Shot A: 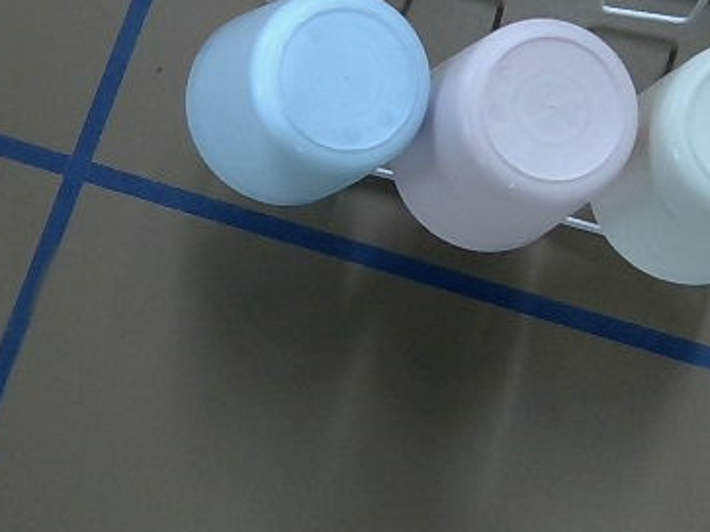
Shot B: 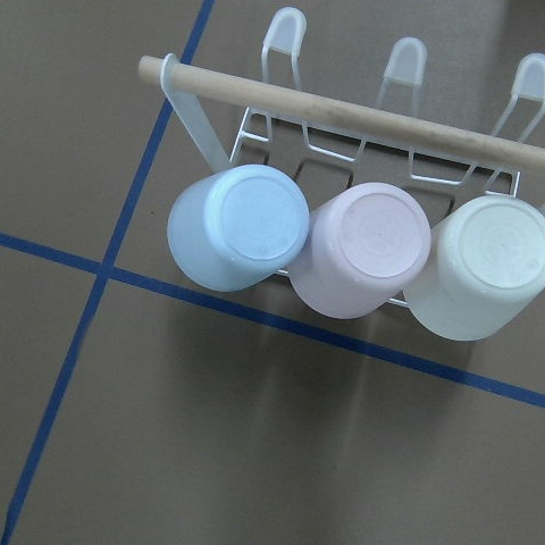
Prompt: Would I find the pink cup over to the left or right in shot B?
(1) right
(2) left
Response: 1

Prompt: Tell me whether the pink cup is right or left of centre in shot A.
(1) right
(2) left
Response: 1

